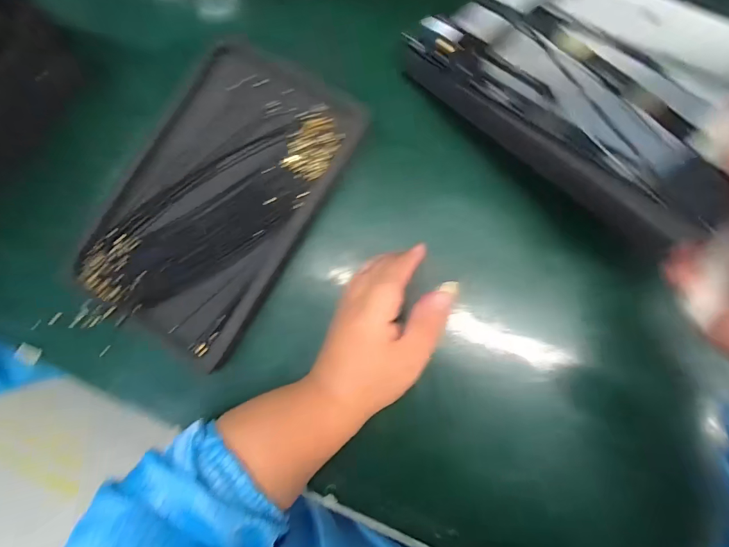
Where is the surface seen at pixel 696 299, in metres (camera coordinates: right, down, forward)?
(0.193, 0.015, 0.218)

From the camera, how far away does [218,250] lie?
307 mm

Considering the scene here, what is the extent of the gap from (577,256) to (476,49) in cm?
18.0

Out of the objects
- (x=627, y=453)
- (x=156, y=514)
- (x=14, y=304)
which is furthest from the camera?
(x=14, y=304)

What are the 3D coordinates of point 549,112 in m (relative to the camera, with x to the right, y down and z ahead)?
(0.120, -0.104, 0.240)

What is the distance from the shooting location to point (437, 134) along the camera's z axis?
0.313m

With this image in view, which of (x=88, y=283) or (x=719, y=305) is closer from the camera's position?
(x=719, y=305)

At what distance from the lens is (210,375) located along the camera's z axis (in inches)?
11.46

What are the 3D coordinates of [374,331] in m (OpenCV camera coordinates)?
(0.006, 0.037, 0.237)

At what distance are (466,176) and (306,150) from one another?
0.137 m

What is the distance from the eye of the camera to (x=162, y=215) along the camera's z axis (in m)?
0.314

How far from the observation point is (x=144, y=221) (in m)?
0.311

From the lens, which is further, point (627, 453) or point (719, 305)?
point (627, 453)

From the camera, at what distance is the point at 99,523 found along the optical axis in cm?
20.7

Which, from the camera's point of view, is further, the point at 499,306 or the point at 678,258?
the point at 499,306

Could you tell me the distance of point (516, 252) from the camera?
0.324 metres

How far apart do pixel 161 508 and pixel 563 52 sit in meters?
0.385

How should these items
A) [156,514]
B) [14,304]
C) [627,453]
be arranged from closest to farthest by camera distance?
[156,514], [627,453], [14,304]

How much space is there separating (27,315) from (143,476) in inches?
8.87

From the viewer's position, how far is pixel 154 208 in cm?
31.6

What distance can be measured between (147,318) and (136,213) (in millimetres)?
89

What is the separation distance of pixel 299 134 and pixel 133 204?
0.153 metres

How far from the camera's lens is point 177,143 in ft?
1.048
